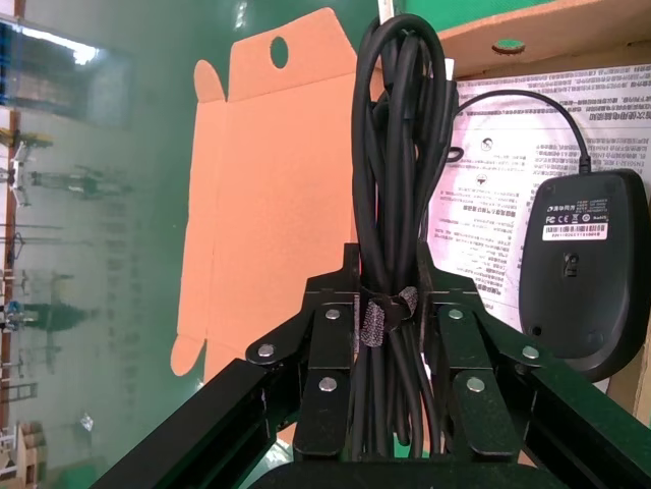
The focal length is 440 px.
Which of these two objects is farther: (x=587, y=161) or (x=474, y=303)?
(x=587, y=161)

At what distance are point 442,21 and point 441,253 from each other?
154 millimetres

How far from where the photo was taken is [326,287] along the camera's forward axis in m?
0.14

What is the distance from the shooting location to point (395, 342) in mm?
151

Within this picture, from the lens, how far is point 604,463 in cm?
8.0

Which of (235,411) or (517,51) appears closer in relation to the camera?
(235,411)

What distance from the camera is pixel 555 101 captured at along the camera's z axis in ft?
0.76

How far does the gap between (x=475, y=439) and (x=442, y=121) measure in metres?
0.10

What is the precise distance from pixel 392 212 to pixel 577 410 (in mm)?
80

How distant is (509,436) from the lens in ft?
0.26

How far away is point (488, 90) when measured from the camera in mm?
262

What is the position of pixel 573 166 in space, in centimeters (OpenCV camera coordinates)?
(13.1, -4.1, 22.3)

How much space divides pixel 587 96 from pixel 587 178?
5.1 cm

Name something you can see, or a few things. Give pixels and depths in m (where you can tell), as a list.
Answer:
- black mouse [586, 275]
- white printed sheet [519, 131]: 0.247 m
- black data cable [401, 154]

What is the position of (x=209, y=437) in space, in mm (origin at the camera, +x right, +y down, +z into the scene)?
(-22, 37, 86)

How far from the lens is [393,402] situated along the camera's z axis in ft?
0.51

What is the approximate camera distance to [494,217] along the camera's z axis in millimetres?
259
